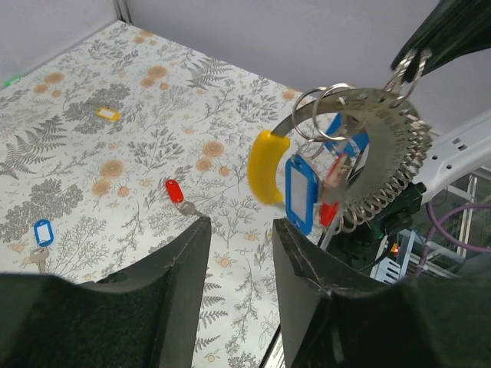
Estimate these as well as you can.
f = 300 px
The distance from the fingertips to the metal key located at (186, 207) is 14 inches.
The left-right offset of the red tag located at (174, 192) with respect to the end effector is 5 inches to the left.
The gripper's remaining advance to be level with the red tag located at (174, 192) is 9 inches.
